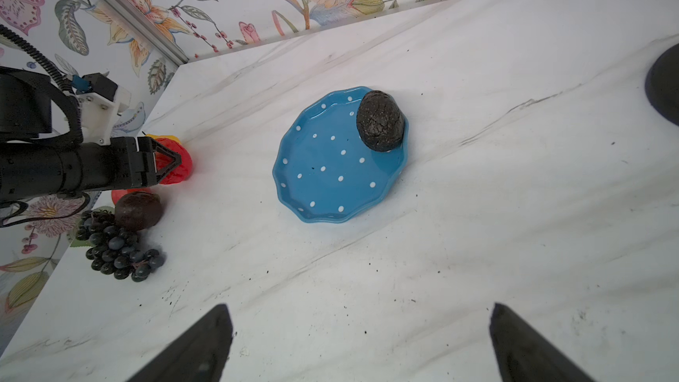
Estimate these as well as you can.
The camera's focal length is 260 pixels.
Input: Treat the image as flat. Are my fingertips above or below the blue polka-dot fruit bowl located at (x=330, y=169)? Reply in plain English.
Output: In the image, the fingertips are below the blue polka-dot fruit bowl located at (x=330, y=169).
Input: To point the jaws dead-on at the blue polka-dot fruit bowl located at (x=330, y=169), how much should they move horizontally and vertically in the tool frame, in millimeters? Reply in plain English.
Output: Shift 42 mm left and 66 mm down.
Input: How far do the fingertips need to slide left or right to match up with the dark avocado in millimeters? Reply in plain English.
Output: About 20 mm right, I think.
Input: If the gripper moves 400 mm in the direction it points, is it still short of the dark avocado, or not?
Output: no
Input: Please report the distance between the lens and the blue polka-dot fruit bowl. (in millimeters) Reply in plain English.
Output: 359 mm, roughly.
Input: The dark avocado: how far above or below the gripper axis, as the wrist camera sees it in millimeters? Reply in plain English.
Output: Shift 6 mm up to line up.
